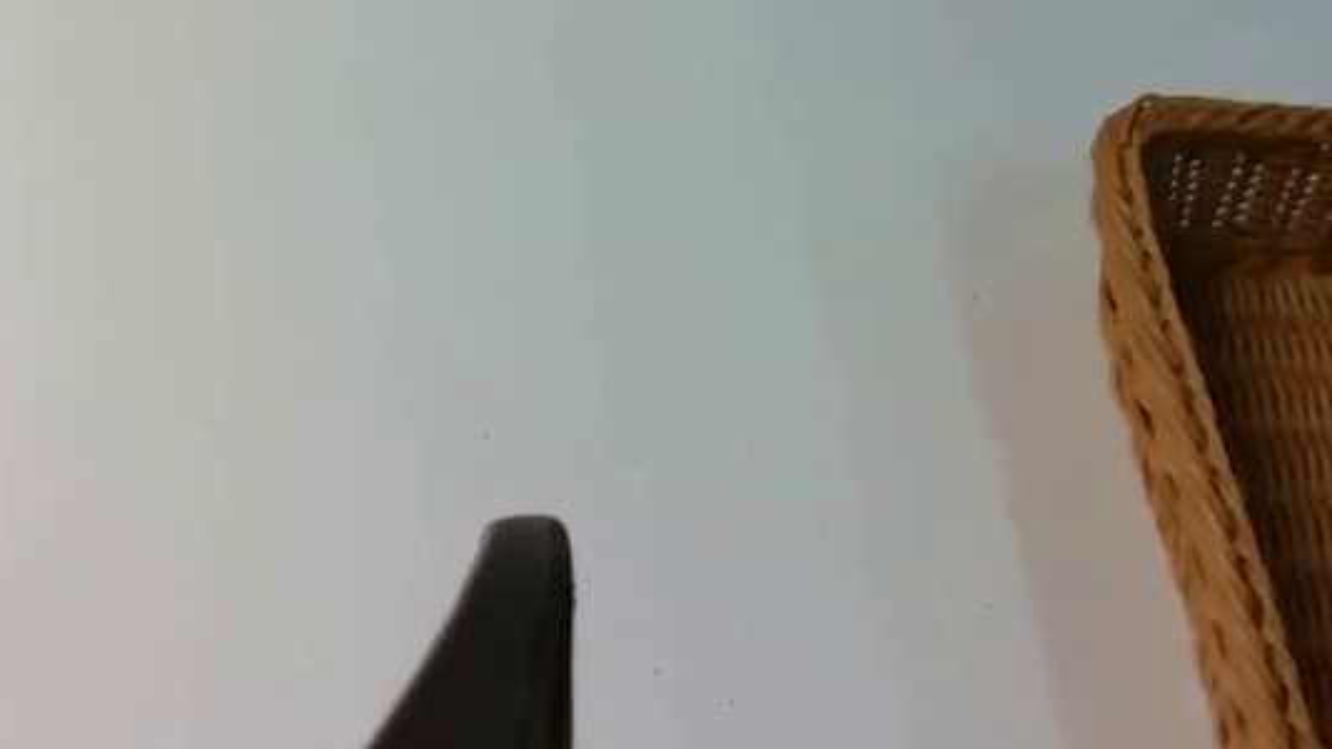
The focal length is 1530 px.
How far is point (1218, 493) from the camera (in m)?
0.440
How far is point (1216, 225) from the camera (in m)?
0.557
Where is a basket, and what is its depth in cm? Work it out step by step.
Pixel: (1213, 190)
Edges: (1212, 101), (1212, 702)
Span in the image = 702 - 101 = 601 px
Actual span: about 20.2 cm
Distance = focal length * actual span / span in the image = 1530 * 20.2 / 601 = 51.4 cm
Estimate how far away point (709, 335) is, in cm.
52.2
